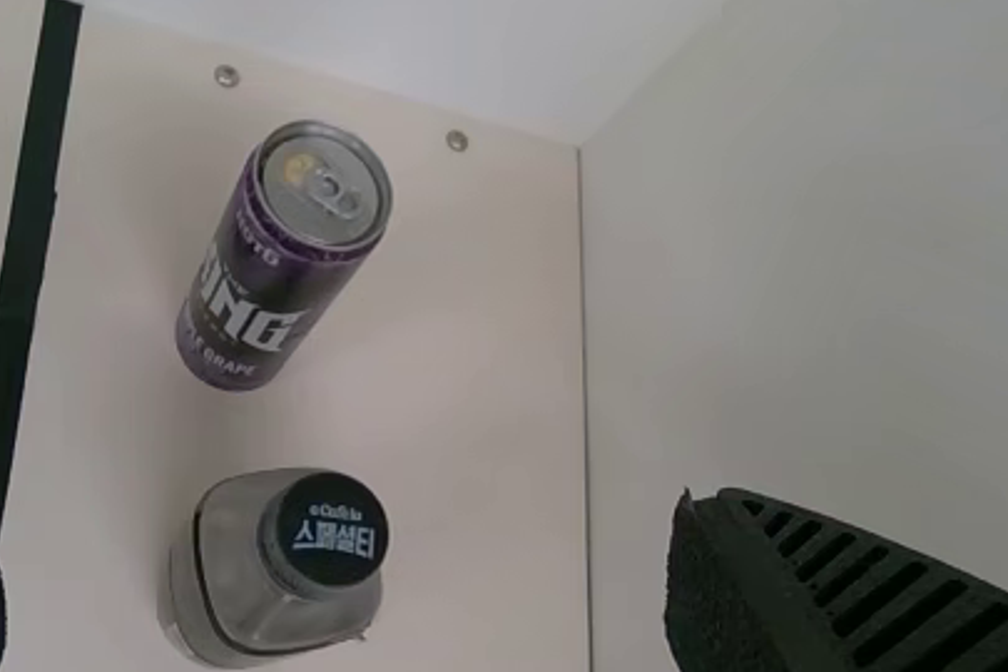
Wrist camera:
Prompt: For my lab report, what is the width of the bottle?
[A] 0.07 m
[B] 0.11 m
Response: [A] 0.07 m

Prompt: What's the depth of the bottle in this frame?
[A] 0.31 m
[B] 0.57 m
Response: [A] 0.31 m

